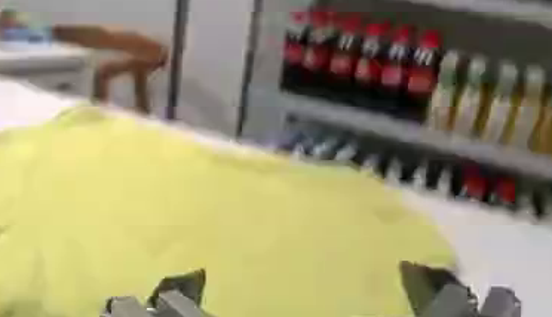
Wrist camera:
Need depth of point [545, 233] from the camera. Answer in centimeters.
approximately 43.8 centimeters

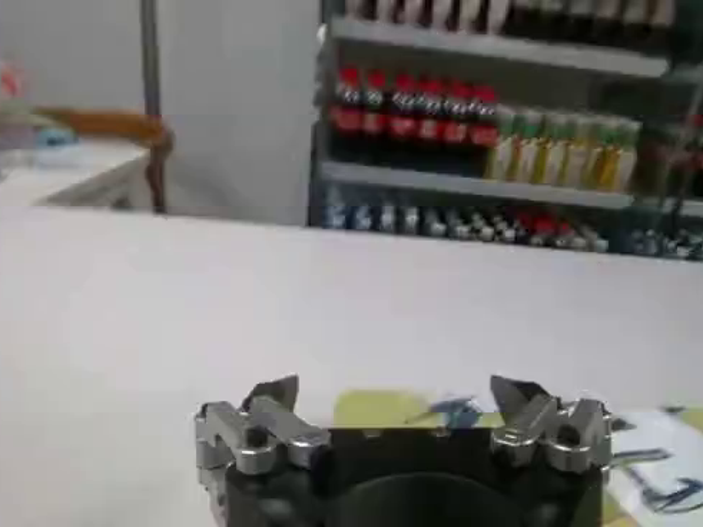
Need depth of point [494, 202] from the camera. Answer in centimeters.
approximately 153.6 centimeters

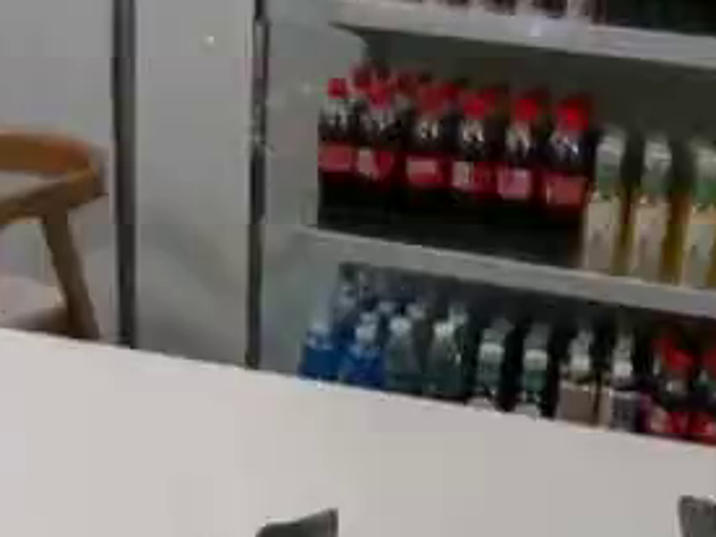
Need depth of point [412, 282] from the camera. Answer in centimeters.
approximately 159.9 centimeters

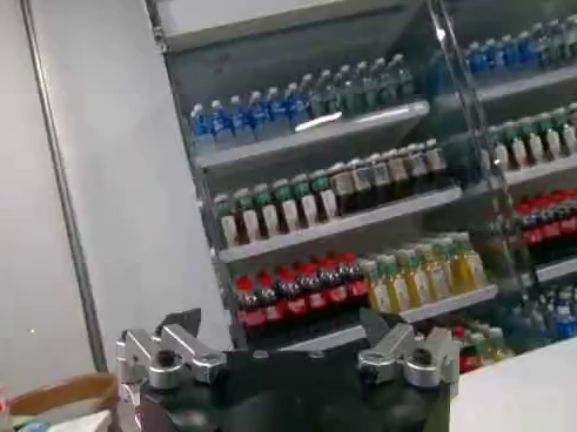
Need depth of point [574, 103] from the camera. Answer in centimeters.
approximately 192.1 centimeters

